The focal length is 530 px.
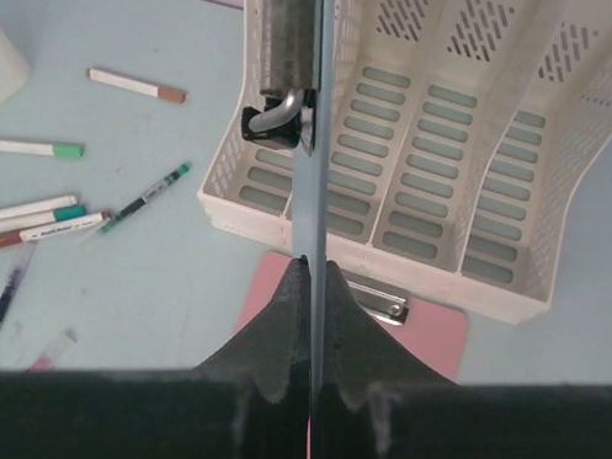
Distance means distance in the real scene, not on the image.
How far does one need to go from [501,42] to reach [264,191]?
0.292 meters

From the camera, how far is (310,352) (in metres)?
0.087

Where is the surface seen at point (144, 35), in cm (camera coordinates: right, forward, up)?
(-19.8, 64.6, 23.9)

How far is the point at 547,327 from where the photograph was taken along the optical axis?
20.77 inches

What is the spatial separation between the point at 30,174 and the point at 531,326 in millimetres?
558

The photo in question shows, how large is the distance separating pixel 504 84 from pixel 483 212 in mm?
134

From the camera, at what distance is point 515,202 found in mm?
567

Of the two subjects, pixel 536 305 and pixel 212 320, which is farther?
pixel 212 320

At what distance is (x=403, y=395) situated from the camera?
33mm

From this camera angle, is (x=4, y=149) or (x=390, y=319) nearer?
(x=390, y=319)

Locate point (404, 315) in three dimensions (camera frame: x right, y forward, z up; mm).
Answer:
(98, 527, -85)

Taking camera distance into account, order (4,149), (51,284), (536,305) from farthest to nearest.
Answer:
(4,149), (51,284), (536,305)

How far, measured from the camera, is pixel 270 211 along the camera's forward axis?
568 millimetres

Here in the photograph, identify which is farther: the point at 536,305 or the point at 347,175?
the point at 347,175

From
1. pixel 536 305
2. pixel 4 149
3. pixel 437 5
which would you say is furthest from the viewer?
pixel 4 149

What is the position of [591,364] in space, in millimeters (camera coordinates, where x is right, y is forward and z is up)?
(280, 515, -132)

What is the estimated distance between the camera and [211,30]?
0.647 m

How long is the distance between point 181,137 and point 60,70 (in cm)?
17.7

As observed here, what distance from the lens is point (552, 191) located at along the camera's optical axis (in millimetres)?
530

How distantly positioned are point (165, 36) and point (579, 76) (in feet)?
1.554

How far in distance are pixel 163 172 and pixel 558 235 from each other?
0.407 metres

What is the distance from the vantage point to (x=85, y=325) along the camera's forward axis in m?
0.538

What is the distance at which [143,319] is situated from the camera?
0.539 meters
